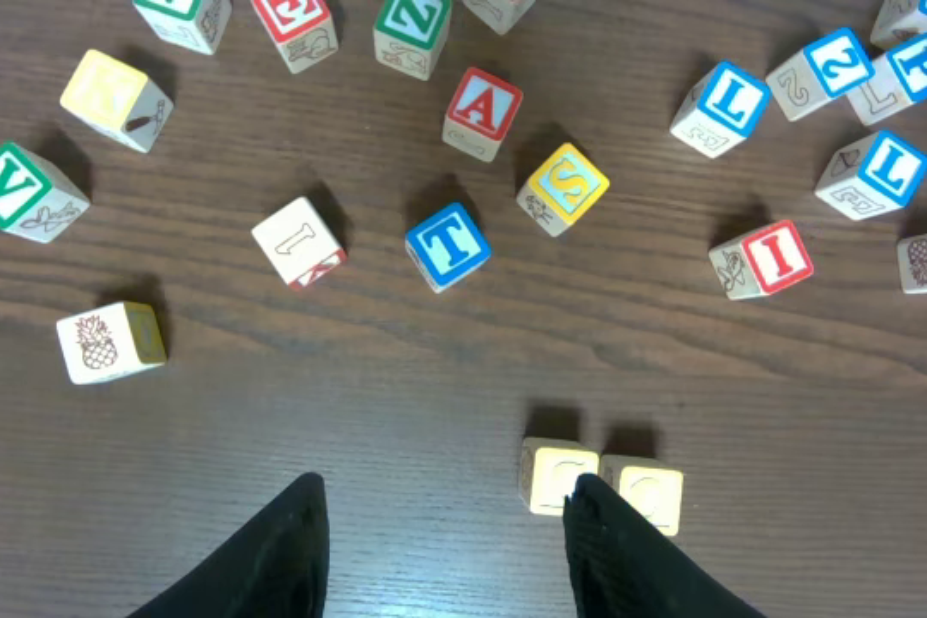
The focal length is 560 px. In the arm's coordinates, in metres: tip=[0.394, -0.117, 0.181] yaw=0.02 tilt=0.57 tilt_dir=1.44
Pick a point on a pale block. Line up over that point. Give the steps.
Pale block: pixel (555, 460)
Going straight down, the gripper lands at: (405, 414)
Gap right in the picture ≈ 0.068 m
Gap up in the picture ≈ -0.019 m
Picture right, in the arm's axes = (cos(yaw), sin(yaw)) = (cos(0.02), sin(0.02)) = (1.000, 0.020)
Picture up, in the arm's axes = (-sin(yaw), cos(yaw)) = (-0.020, 1.000)
Move = gap right * picture right + gap up * picture up = 0.068 * (1.000, 0.020) + (-0.019) * (-0.020, 1.000) = (0.068, -0.018) m
New position = tip + move = (0.394, -0.117) + (0.068, -0.018) = (0.462, -0.135) m
Length of the move = sqrt(0.068^2 + (-0.018)^2) = 0.070 m
Lined up before moving (within 0.02 m)? 0.070 >= 0.02, so no
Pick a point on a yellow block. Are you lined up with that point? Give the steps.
Yellow block: pixel (105, 86)
Going straight down, the gripper lands at: (405, 414)
Gap right in the picture ≈ -0.140 m
Gap up in the picture ≈ 0.150 m
Picture right, in the arm's axes = (cos(yaw), sin(yaw)) = (cos(0.02), sin(0.02)) = (1.000, 0.020)
Picture up, in the arm's axes = (-sin(yaw), cos(yaw)) = (-0.020, 1.000)
Move = gap right * picture right + gap up * picture up = -0.140 * (1.000, 0.020) + 0.150 * (-0.020, 1.000) = (-0.143, 0.147) m
New position = tip + move = (0.394, -0.117) + (-0.143, 0.147) = (0.251, 0.030) m
Length of the move = sqrt((-0.143)^2 + 0.147^2) = 0.205 m
Lined up (within 0.02 m)? 0.205 >= 0.02, so no
